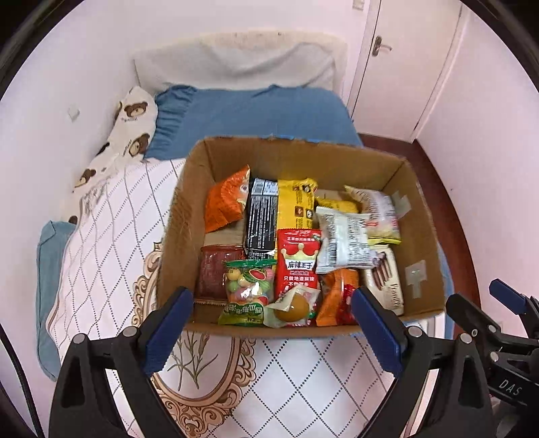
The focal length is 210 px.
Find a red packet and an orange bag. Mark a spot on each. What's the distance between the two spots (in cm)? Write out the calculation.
Red packet: pixel (298, 247), depth: about 25.6 cm
Orange bag: pixel (227, 196), depth: about 26.8 cm
Gap across the image: about 11.3 cm
Depth gap = 26.8 - 25.6 = 1.2 cm
Straight-line distance = sqrt(gap across the image^2 + depth gap^2) = sqrt(11.3^2 + 1.2^2) = 11.4 cm
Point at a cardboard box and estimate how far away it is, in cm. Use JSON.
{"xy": [334, 166], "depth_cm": 30.2}
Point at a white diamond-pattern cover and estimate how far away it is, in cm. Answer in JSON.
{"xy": [221, 386], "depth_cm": 21.9}
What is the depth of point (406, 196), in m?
0.277
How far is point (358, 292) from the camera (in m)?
0.100
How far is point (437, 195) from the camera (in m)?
1.398
